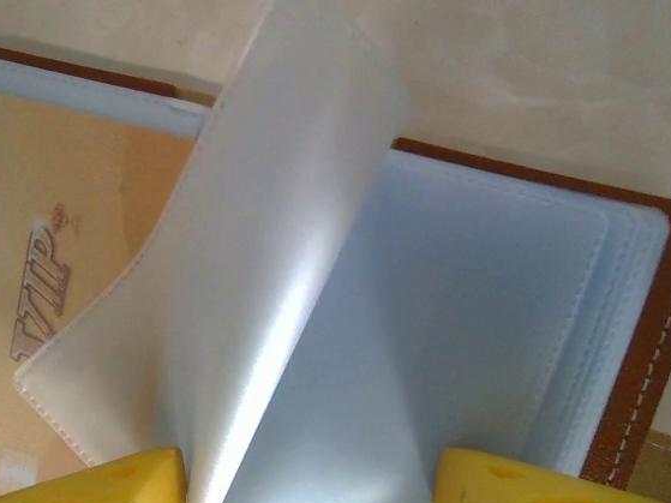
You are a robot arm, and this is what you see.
How should the TCP move, along its own three axes, to reach the tan VIP card seen at (x=45, y=257)? No need to be exact. Expressed in the hand's own frame, the displacement to the tan VIP card seen at (x=45, y=257) is 54 mm left, 38 mm up and 19 mm forward.
